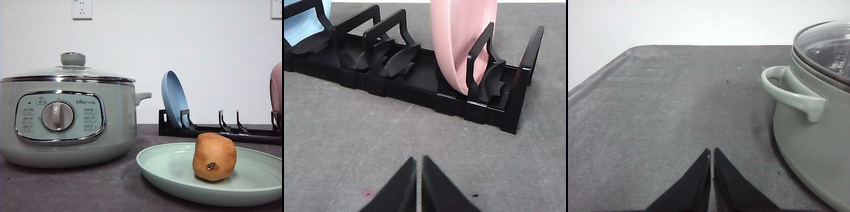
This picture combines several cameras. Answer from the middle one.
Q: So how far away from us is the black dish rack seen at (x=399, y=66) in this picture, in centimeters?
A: Approx. 40.1 cm
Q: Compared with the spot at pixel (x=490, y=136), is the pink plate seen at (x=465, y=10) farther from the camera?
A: Yes
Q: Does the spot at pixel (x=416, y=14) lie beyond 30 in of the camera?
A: No
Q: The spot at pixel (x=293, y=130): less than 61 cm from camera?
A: Yes
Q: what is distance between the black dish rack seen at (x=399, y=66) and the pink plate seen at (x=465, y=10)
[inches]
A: Approx. 4.4 in
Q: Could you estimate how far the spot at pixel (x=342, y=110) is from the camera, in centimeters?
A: Approx. 34.9 cm
